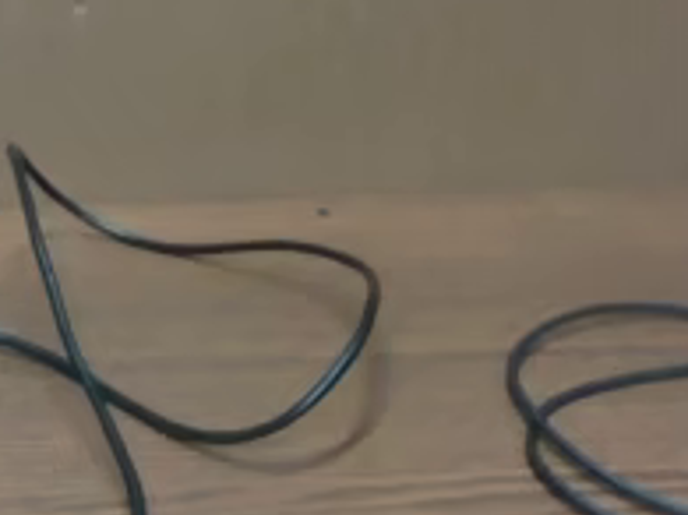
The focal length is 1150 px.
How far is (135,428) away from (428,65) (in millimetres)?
285

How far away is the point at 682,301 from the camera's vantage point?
0.562 metres

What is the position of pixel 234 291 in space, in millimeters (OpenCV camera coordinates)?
(-52, 16, 544)

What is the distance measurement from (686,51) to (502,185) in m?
0.113

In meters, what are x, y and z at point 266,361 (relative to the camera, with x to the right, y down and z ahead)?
(-0.034, 0.044, 0.490)

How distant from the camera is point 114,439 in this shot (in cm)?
40.5

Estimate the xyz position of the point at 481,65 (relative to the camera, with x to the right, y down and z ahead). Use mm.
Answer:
(68, -101, 640)

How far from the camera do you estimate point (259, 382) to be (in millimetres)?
473

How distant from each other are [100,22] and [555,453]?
0.307m

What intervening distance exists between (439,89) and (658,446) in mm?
249

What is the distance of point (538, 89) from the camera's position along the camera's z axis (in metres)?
0.654

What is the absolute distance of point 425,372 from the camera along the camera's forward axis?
1.613 ft

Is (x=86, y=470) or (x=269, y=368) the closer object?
(x=86, y=470)

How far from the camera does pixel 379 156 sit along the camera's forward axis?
2.128ft

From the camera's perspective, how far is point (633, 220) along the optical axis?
0.641 metres

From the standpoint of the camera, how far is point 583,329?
53.2 cm

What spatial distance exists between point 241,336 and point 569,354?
13.4 cm

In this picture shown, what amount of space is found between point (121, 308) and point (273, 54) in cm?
17.0

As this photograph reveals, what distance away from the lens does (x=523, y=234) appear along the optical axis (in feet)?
2.033
